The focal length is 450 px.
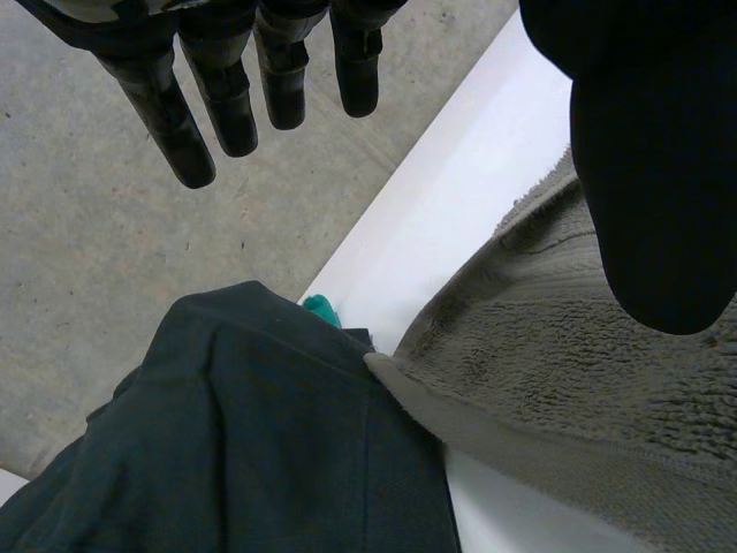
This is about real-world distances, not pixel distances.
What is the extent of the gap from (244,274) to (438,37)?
0.42m

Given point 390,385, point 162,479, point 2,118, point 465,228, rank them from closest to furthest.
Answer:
point 162,479
point 390,385
point 465,228
point 2,118

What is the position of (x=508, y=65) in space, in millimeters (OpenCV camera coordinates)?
(155, -241, 503)

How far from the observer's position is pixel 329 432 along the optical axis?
7.31 inches

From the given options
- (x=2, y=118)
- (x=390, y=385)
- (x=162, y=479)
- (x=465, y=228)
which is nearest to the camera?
(x=162, y=479)

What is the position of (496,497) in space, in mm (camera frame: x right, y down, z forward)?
(46, 79, 163)

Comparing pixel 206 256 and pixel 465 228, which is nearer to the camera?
pixel 465 228

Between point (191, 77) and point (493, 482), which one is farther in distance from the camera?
point (191, 77)

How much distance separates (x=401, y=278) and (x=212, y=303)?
0.18 metres

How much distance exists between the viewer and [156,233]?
0.54 meters

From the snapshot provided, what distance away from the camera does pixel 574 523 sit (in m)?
0.14

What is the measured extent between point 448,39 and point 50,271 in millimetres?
587

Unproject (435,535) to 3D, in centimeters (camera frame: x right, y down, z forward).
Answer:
(2.4, 9.2, 16.2)

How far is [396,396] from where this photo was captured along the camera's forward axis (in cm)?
19.8

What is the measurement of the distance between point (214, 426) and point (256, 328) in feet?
0.15

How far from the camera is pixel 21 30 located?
473mm

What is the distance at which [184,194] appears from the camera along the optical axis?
54.2cm

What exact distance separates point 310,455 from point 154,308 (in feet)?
1.44

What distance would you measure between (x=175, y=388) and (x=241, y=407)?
2.8 cm

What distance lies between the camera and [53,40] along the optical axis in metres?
0.48

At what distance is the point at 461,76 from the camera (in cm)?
64.2

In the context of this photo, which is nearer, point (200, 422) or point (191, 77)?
point (200, 422)

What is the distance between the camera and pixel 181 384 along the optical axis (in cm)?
18.1
